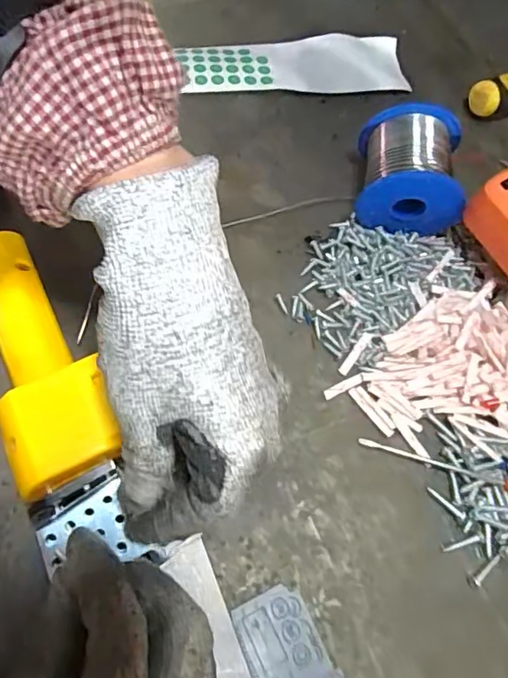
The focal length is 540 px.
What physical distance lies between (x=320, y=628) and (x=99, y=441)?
141 mm

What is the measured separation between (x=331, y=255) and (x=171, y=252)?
19.0 centimetres

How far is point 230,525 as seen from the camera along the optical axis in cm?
29.5

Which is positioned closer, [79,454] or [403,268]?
[79,454]

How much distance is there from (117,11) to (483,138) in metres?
0.348

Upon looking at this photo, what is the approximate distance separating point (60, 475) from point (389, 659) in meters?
0.179

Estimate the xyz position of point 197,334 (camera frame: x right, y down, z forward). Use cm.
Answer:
(-2.3, -0.3, 19.4)

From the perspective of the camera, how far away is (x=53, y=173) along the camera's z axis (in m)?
0.182

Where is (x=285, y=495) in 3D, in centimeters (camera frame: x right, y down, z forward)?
(1.3, 8.2, 30.6)

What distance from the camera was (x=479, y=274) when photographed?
1.181 ft

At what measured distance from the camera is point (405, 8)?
0.469 metres

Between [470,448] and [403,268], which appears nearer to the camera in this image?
[470,448]

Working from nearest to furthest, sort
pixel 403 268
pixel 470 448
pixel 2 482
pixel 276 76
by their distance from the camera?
pixel 2 482 < pixel 470 448 < pixel 403 268 < pixel 276 76

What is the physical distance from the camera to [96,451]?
0.824ft

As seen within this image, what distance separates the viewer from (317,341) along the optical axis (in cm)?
34.0

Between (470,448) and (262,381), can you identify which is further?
(470,448)

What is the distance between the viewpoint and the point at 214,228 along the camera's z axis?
20.4 centimetres

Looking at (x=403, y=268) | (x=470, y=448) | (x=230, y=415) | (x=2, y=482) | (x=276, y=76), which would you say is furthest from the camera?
(x=276, y=76)

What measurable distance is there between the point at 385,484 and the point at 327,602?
0.068 m

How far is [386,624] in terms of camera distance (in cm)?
28.9

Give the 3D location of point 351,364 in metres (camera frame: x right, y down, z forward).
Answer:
(0.054, 0.012, 0.334)

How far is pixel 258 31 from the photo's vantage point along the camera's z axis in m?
0.460

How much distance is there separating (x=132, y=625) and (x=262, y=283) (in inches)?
8.25
